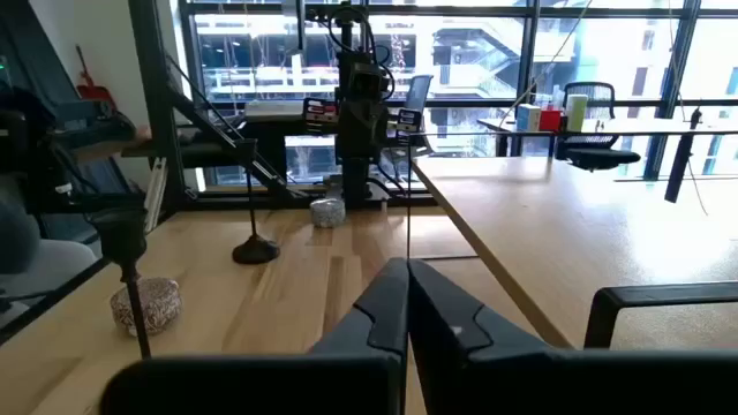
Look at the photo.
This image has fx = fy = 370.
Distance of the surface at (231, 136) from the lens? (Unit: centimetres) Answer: Its depth is about 82.4 cm.
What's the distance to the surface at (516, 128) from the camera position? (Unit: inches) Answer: Roughly 101.0 in from the viewpoint.
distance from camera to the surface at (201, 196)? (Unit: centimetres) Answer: It's about 79.6 cm away.
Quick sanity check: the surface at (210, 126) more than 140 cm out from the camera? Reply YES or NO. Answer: NO
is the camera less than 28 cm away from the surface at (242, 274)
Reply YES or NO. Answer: NO
